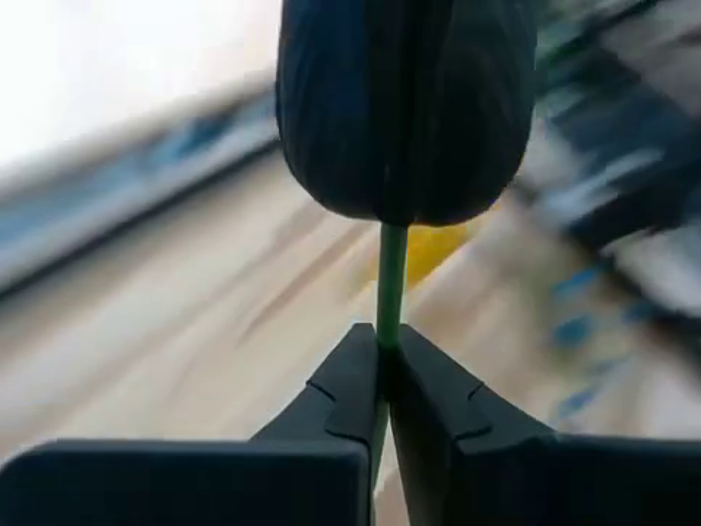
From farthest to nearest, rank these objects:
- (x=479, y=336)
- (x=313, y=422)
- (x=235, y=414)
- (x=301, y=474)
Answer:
(x=479, y=336) → (x=235, y=414) → (x=313, y=422) → (x=301, y=474)

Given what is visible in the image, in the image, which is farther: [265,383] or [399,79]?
[265,383]

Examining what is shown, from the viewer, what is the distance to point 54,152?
454mm

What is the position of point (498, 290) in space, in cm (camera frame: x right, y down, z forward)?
(18.5, 3.4, 59.5)

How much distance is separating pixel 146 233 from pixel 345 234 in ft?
0.695

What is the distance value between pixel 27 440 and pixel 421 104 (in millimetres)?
381

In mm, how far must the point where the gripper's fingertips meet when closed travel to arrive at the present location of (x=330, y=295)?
385

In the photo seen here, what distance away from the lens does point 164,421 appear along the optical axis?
1.212 ft

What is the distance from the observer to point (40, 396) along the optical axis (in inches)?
13.58

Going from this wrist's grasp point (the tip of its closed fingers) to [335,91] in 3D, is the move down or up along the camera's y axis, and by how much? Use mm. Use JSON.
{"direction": "up", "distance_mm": 48}

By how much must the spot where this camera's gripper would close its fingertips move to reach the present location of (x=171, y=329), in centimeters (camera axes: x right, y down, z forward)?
(-16.4, 3.8, 29.9)

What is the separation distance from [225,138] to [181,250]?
17.0cm

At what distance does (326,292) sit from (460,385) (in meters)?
0.419

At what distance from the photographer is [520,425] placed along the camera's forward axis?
0.207 feet

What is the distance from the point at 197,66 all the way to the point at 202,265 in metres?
0.292

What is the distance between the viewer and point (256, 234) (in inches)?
19.48

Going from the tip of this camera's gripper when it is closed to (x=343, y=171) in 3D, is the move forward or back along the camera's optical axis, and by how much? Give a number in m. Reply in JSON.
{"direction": "back", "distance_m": 0.027}

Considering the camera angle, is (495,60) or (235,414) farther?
(235,414)

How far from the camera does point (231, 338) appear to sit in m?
0.426

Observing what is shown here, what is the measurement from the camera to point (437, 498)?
0.226ft

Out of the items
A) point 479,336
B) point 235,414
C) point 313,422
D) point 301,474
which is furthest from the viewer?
point 479,336

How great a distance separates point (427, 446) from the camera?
0.072 metres

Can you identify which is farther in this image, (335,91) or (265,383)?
(265,383)

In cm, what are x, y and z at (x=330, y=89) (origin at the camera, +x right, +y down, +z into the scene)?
(-0.3, -2.8, 7.7)

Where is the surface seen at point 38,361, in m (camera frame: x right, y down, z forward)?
(-0.240, 0.076, 0.355)

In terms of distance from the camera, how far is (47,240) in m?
0.404

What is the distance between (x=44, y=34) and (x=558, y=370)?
708 mm
